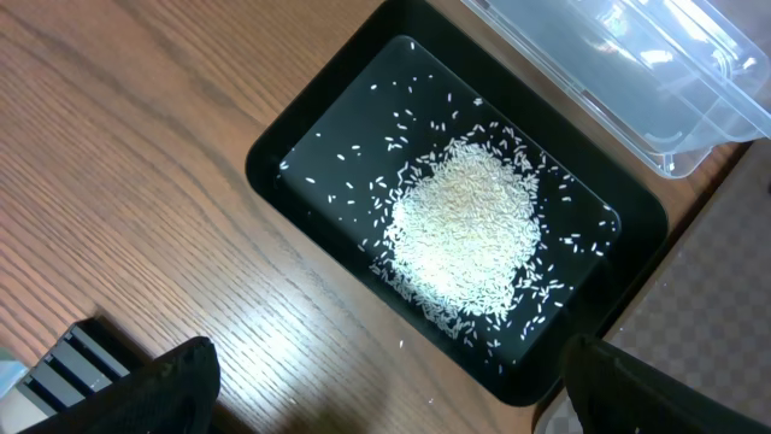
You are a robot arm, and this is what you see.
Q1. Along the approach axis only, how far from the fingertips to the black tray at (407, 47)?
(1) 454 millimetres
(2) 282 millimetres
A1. 2

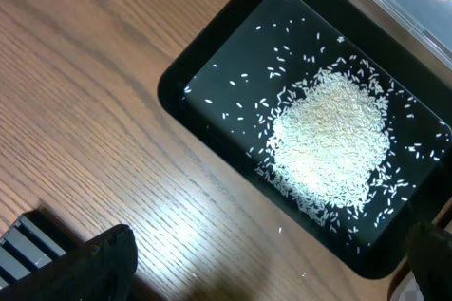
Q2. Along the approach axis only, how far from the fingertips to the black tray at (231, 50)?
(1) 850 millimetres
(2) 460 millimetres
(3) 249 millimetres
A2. 3

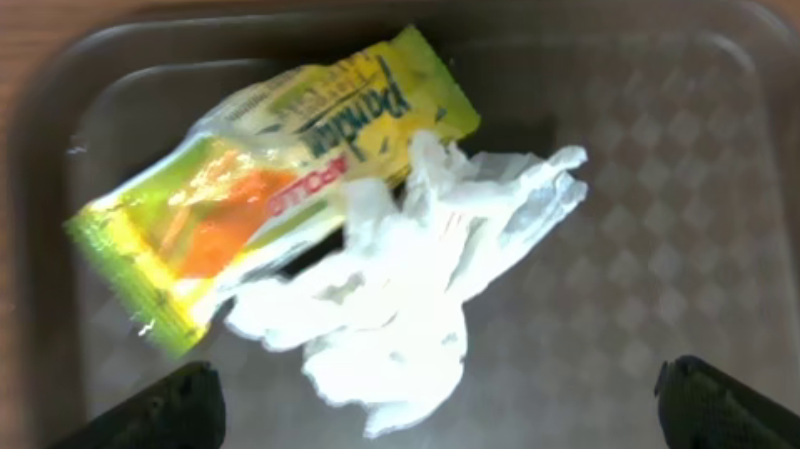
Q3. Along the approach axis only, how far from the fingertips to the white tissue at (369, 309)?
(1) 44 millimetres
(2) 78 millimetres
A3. 2

